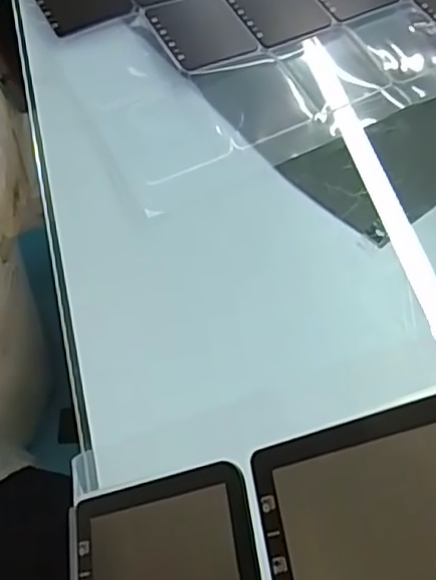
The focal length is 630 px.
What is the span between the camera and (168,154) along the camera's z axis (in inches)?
12.60

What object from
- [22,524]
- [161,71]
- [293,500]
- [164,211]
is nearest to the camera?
[293,500]

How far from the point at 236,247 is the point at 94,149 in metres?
0.091

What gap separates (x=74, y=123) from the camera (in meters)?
0.335

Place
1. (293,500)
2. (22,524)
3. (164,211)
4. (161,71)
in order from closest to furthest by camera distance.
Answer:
(293,500) < (164,211) < (161,71) < (22,524)

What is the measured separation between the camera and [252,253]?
0.324m

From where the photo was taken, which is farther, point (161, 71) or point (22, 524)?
point (22, 524)

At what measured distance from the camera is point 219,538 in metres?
0.141

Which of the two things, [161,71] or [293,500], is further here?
[161,71]

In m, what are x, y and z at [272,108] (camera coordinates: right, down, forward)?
(0.030, -0.099, 0.334)

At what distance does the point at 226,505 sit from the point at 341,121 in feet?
0.816

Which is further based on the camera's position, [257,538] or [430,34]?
[430,34]

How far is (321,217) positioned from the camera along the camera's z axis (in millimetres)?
316

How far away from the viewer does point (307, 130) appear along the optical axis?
0.333 m

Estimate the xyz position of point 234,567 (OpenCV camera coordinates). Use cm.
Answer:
(0.4, 5.7, 13.7)

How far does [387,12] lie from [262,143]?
13.7cm

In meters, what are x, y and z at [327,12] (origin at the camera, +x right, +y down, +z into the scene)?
(0.067, -0.170, 0.372)

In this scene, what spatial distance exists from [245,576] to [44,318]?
0.867m

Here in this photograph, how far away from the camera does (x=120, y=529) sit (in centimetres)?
15.5

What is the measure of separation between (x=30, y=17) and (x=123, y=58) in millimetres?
69

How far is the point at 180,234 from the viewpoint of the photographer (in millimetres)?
320

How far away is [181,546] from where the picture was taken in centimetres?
14.5

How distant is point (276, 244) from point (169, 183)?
0.206 feet
